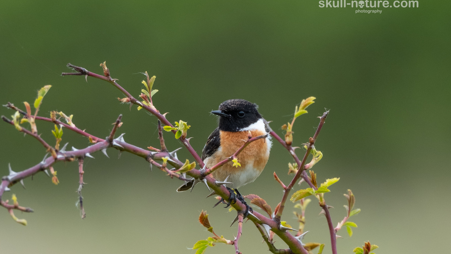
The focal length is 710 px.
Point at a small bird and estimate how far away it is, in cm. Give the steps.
Position in the image: (232, 140)
Edges: (230, 201), (246, 101)
Apparent size = √((246 − 230)² + (201 − 101)²) = 101 px
Actual size ≈ 7.9 cm
Depth = focal length × actual size ÷ apparent size = 710 × 7.9 ÷ 101 = 55.5 cm
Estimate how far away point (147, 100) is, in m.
0.361
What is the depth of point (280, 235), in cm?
36.6
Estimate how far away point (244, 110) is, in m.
0.547
